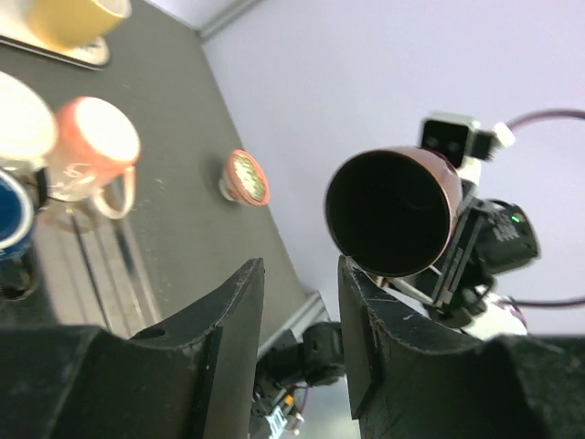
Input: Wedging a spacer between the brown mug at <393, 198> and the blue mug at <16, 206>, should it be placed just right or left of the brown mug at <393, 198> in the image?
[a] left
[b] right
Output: [a]
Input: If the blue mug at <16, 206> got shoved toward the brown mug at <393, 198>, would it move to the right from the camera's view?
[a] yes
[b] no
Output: [a]
